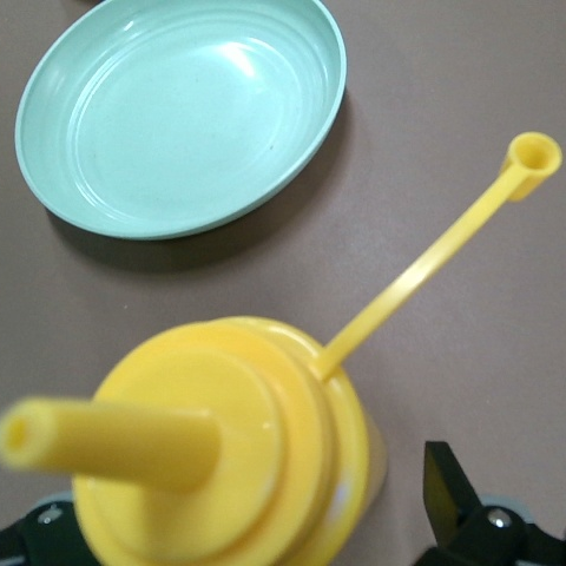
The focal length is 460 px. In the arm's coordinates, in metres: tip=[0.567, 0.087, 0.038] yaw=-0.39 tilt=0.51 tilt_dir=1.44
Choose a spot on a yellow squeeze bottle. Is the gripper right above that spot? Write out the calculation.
Yellow squeeze bottle: at (225, 447)
Where the gripper would land: (294, 451)
Error right in the picture ≈ 0.011 m, after correcting for the viewing angle (in raw pixels, the point is left of the landing spot)
Error up in the picture ≈ -0.002 m
Picture right, in the arm's axes = (cos(yaw), sin(yaw)) = (cos(-0.39), sin(-0.39)) = (0.925, -0.380)
Picture up, in the arm's axes = (-sin(yaw), cos(yaw)) = (0.380, 0.925)
Move = error right * picture right + error up * picture up = 0.011 * (0.925, -0.380) + (-0.002) * (0.380, 0.925) = (0.009, -0.006) m
New position = tip + move = (0.567, 0.087) + (0.009, -0.006) = (0.576, 0.081) m
Length of the move = sqrt(0.009^2 + (-0.006)^2) = 0.011 m
Lined up (within 0.02 m)? 0.011 < 0.02, so yes
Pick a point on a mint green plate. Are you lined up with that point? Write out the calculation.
Mint green plate: at (171, 112)
Where the gripper would land: (294, 451)
Error right in the picture ≈ -0.087 m
Error up in the picture ≈ 0.202 m
Picture right, in the arm's axes = (cos(yaw), sin(yaw)) = (cos(-0.39), sin(-0.39)) = (0.925, -0.380)
Picture up, in the arm's axes = (-sin(yaw), cos(yaw)) = (0.380, 0.925)
Move = error right * picture right + error up * picture up = -0.087 * (0.925, -0.380) + 0.202 * (0.380, 0.925) = (-0.004, 0.220) m
New position = tip + move = (0.567, 0.087) + (-0.004, 0.220) = (0.563, 0.307) m
Length of the move = sqrt((-0.004)^2 + 0.220^2) = 0.220 m
Lined up (within 0.02 m)? 0.220 >= 0.02, so no
